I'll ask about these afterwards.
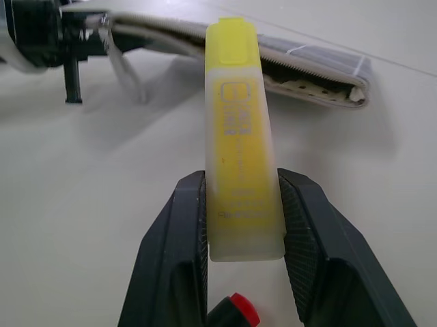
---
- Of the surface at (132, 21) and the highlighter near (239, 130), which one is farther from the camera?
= surface at (132, 21)
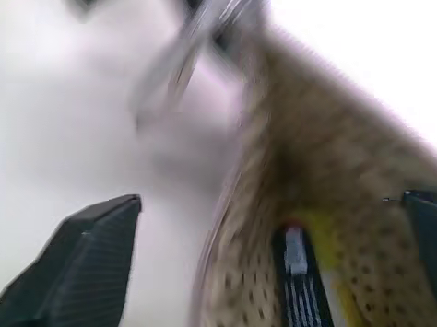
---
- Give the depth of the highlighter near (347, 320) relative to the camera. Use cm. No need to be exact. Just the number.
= 15
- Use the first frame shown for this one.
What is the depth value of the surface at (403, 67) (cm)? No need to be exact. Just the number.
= 27
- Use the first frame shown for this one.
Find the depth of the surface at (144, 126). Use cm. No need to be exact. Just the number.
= 24
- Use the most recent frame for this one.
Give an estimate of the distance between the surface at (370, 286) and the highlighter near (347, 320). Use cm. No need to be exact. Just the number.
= 2
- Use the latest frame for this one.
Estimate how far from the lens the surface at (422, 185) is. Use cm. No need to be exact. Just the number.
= 10
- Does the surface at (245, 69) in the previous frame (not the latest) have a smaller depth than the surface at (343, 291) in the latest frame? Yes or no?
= Yes.
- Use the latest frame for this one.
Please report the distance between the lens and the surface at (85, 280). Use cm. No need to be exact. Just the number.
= 6
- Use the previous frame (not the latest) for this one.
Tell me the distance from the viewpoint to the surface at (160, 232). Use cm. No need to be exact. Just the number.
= 6
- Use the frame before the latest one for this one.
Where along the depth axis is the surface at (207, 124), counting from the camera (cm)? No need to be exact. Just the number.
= 10
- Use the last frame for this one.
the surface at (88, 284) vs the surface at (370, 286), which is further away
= surface at (370, 286)
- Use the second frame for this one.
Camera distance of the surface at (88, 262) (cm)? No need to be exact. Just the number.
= 7
